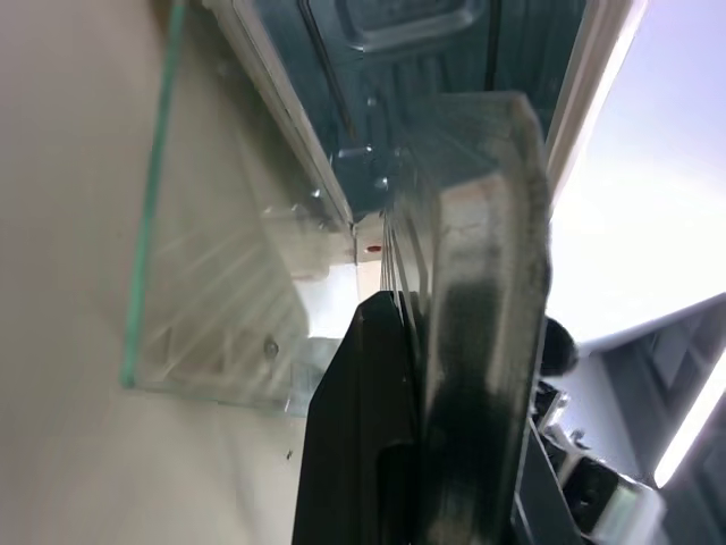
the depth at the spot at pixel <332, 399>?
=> 7 cm
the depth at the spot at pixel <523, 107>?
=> 7 cm
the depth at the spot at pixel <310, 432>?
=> 6 cm
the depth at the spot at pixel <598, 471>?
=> 27 cm
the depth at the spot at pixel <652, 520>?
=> 25 cm
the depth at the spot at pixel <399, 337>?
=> 7 cm
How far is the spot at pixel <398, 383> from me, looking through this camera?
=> 6 cm
